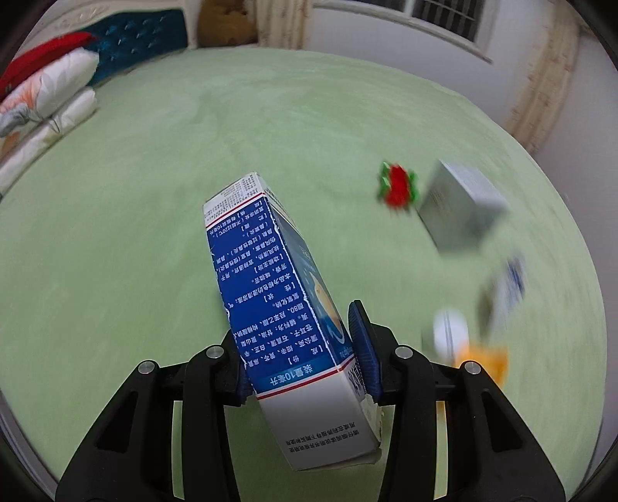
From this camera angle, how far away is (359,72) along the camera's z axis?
67.3 cm

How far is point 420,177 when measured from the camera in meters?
0.265

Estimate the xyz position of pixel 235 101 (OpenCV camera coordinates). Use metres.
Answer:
(-0.143, -0.287, 0.372)

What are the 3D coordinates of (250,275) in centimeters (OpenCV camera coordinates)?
(-2.2, 0.9, 8.5)

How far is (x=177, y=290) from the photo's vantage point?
0.485ft

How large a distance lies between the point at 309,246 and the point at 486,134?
0.688 metres

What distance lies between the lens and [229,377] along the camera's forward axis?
69 millimetres

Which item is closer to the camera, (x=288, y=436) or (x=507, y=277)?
(x=288, y=436)

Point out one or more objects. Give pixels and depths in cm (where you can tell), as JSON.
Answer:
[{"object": "crumpled yellow box", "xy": [483, 361]}, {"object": "green bed", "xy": [193, 155], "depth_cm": 25.0}, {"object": "grey box", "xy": [460, 209], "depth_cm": 16.4}]

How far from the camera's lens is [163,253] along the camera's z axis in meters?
0.164

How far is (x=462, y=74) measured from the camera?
1164mm

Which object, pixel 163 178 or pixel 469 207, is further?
pixel 163 178

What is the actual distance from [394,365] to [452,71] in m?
2.097

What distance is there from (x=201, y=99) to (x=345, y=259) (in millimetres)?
463

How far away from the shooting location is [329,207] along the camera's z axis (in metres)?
0.211

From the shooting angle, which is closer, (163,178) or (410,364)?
(410,364)

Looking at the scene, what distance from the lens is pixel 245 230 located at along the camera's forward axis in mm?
92

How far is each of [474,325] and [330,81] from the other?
2.108ft
